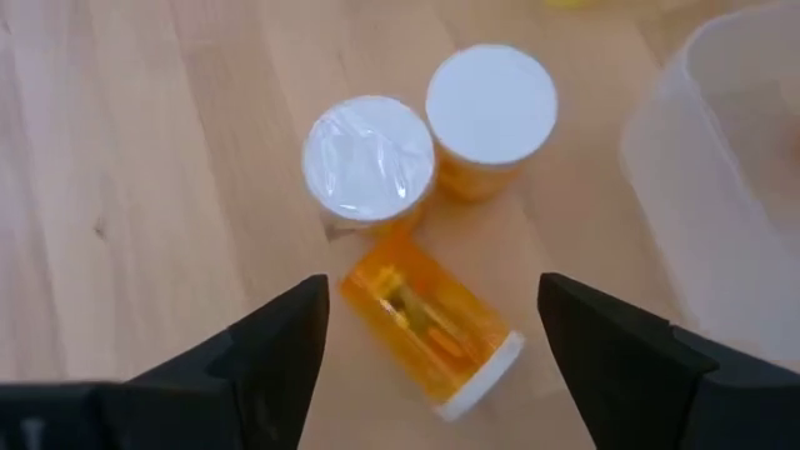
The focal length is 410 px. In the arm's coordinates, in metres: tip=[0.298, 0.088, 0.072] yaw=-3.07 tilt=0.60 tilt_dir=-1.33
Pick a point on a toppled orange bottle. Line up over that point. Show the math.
Toppled orange bottle: at (430, 321)
Spot straight below the gripper: (441, 301)
Gap right in the picture: about -0.005 m
Gap up in the picture: about -0.008 m
Picture right, in the arm's axes = (cos(yaw), sin(yaw)) = (cos(-3.07), sin(-3.07)) = (-0.997, -0.072)
Picture up, in the arm's axes = (-sin(yaw), cos(yaw)) = (0.072, -0.997)
Move = gap right * picture right + gap up * picture up = -0.005 * (-0.997, -0.072) + (-0.008) * (0.072, -0.997) = (0.004, 0.008) m
New position = tip + move = (0.298, 0.088) + (0.004, 0.008) = (0.302, 0.096) m
Distance to move = sqrt(0.004^2 + 0.008^2) = 0.009 m
Lined up already (within 0.02 m)? 0.009 < 0.02, so yes
